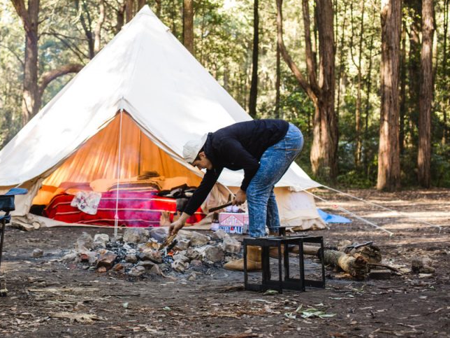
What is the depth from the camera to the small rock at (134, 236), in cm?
597.7
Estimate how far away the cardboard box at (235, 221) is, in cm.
737.9
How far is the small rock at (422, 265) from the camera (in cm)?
475.4
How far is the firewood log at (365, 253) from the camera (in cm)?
478.5
